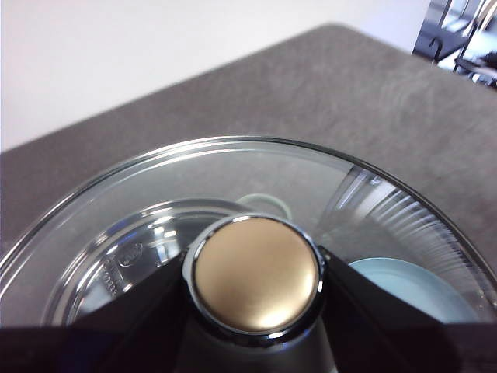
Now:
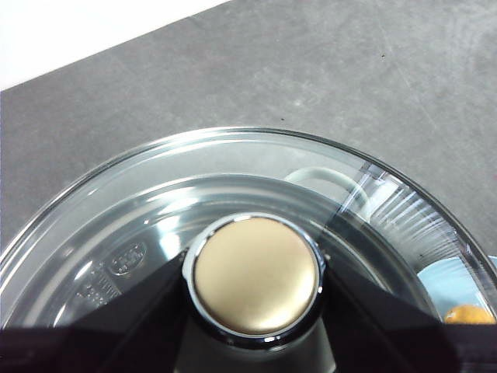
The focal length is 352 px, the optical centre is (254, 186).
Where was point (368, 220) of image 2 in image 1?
hidden
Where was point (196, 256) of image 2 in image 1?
moved
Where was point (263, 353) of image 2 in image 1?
moved
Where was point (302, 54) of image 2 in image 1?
[266, 111]
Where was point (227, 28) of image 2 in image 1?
[208, 91]
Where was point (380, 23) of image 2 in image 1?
[329, 87]
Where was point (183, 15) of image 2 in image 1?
[174, 82]
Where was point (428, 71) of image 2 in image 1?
[363, 124]
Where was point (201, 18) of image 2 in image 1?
[188, 83]
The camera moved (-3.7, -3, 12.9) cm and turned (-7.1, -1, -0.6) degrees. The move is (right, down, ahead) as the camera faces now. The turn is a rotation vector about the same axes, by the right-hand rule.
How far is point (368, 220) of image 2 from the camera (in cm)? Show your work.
Match in image 1: hidden, so can't triangulate
Depth ≈ 17.8 cm
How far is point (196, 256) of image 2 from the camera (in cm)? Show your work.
Match in image 1: it moved, so can't triangulate
Depth ≈ 10.3 cm
